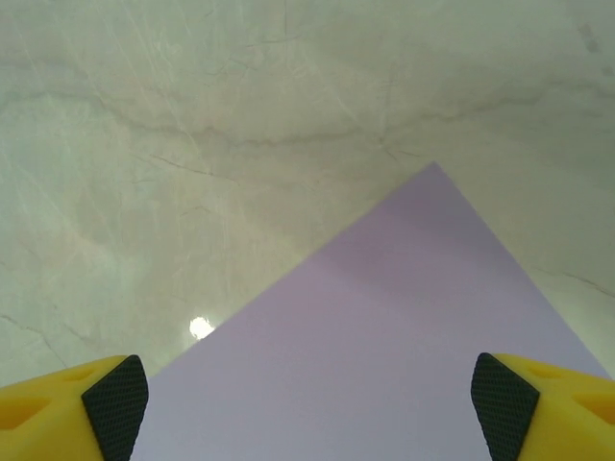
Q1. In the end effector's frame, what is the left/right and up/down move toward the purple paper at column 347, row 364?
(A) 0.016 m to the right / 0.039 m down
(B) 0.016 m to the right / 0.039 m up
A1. (A)

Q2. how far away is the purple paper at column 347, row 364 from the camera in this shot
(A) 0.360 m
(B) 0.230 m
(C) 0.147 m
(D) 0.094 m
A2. (C)

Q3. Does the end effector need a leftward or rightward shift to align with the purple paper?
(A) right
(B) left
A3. (A)

